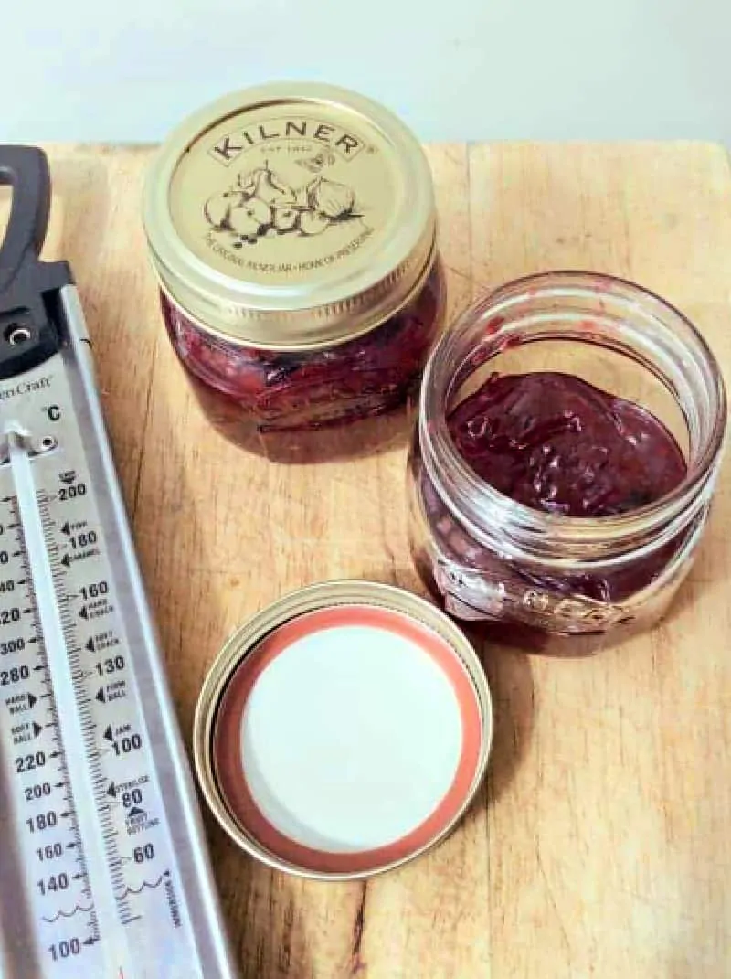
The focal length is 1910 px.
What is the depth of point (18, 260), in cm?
53.2
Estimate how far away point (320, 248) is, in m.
0.479
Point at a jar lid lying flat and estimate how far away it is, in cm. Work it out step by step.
Pixel: (344, 731)
Edges: (229, 835), (455, 629)
Size in pixels = √((455 − 229)² + (835 − 629)²) = 306 px
True size ≈ 7.8 cm
Depth = focal length × true size ÷ size in pixels = 1910 × 7.8 ÷ 306 = 48.7 cm
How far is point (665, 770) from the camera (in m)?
0.485
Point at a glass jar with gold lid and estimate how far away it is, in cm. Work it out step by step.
Pixel: (297, 261)
Edges: (279, 82), (297, 455)
Size in pixels = √((297 − 279)² + (455 − 82)²) = 373 px
True size ≈ 9.6 cm
Depth = focal length × true size ÷ size in pixels = 1910 × 9.6 ÷ 373 = 49.2 cm
